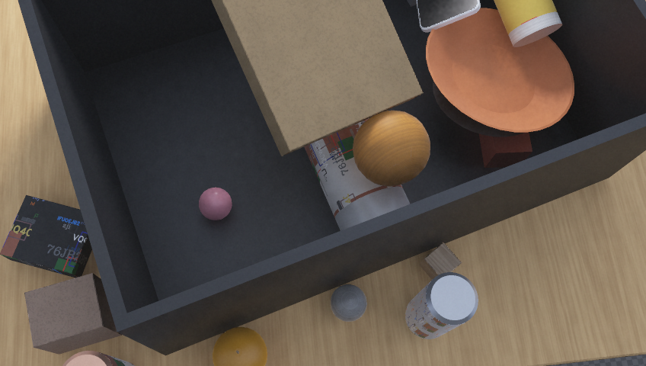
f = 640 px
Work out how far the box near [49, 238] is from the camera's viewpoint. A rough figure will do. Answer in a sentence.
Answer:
In camera coordinates, the box near [49, 238] has a depth of 75cm.
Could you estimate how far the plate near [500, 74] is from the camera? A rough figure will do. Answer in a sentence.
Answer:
From the lens, the plate near [500, 74] is about 79cm away.
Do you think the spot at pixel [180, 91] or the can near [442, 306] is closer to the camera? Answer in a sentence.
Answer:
In this photo, of the spot at pixel [180, 91] and the can near [442, 306], the one closer to the camera is the can near [442, 306].
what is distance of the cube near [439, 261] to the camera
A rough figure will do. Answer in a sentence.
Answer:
In this image, the depth of the cube near [439, 261] is roughly 76cm.
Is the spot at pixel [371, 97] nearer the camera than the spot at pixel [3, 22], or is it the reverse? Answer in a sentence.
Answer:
Between the spot at pixel [3, 22] and the spot at pixel [371, 97], the nearer to the camera turns out to be the spot at pixel [371, 97].
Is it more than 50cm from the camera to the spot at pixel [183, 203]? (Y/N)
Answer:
Y
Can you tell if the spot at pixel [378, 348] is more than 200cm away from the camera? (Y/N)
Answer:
N
